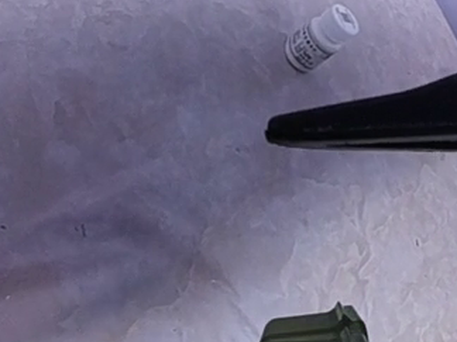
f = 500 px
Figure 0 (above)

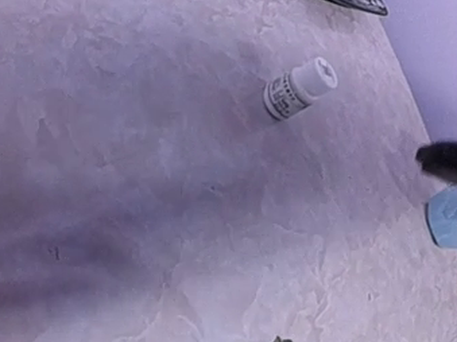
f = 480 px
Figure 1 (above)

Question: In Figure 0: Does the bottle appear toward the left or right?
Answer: right

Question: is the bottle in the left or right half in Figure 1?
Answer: right

